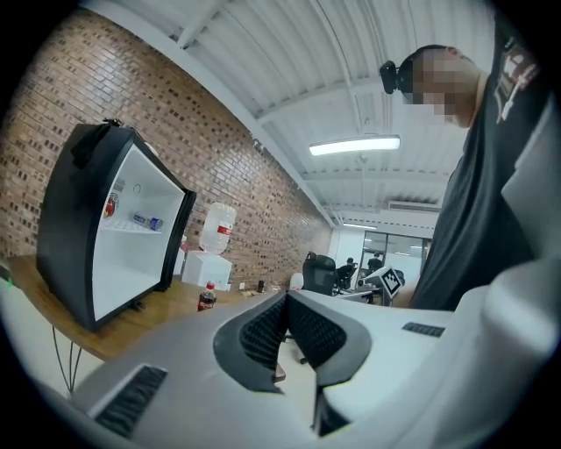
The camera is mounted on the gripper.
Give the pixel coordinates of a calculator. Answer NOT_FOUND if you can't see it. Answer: NOT_FOUND
Find the real distance, not the image one, between point (319,140) and point (259,257). [metres] Answer: Around 2.20 m, point to point.
Point (160,190) is how far from the camera in metres? Answer: Estimated at 0.48 m.
Find the depth of the bottle at (206,298). [metres]
Answer NOT_FOUND if you can't see it. Answer: Somewhere near 0.40 m.
